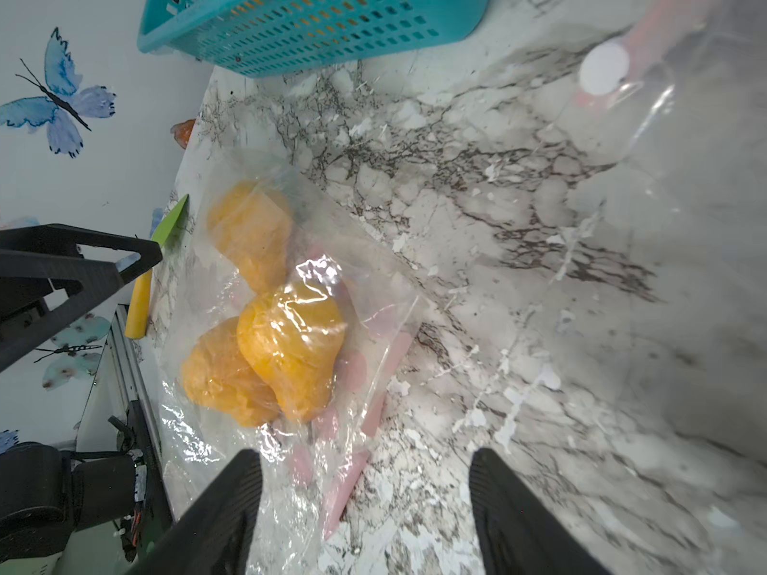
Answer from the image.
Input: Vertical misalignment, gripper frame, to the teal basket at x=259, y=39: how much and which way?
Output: 13.6cm up
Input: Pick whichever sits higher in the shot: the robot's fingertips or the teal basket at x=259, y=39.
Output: the teal basket at x=259, y=39
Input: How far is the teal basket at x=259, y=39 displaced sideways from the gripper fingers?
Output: 7.7cm left
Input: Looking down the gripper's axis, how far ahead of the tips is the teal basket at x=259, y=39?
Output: 23.6cm
